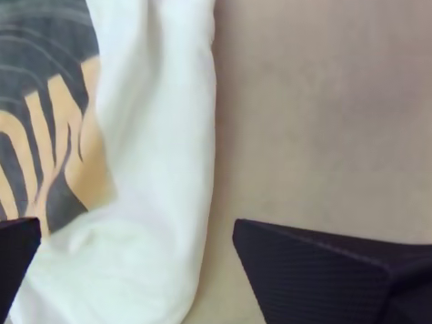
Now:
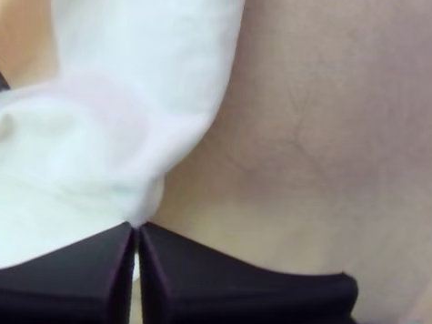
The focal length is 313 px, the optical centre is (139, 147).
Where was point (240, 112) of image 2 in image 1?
[232, 201]
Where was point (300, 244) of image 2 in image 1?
hidden
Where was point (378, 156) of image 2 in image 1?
[330, 203]
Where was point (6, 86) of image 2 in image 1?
[86, 210]
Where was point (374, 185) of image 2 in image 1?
[333, 222]
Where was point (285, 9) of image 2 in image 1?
[245, 134]
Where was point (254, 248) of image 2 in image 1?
hidden
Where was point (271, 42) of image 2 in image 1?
[241, 156]
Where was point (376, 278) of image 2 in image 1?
hidden
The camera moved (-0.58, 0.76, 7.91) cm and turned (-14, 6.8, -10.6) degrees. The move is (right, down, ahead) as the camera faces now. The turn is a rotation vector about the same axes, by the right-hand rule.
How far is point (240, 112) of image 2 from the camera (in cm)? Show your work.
Same point in image 1: (232, 201)
Lens distortion: too large to triangulate
Depth by eye ≈ 10.9 cm
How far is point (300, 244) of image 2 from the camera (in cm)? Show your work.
Same point in image 1: hidden, so can't triangulate
Depth by eye ≈ 12.0 cm
